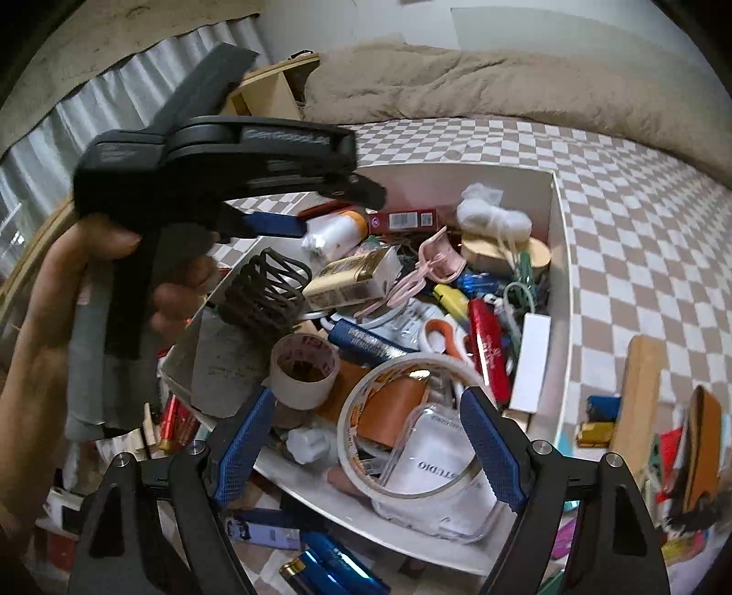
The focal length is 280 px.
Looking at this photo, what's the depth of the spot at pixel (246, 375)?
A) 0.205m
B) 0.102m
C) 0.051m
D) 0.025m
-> A
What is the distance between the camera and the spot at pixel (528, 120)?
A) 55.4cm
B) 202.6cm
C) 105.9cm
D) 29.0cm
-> A
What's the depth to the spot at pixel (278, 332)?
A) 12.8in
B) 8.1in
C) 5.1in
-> B
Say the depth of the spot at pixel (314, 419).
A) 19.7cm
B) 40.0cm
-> A
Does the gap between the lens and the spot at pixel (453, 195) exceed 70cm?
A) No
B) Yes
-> A
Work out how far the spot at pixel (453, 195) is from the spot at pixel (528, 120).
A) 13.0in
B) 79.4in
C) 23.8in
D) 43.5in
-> C
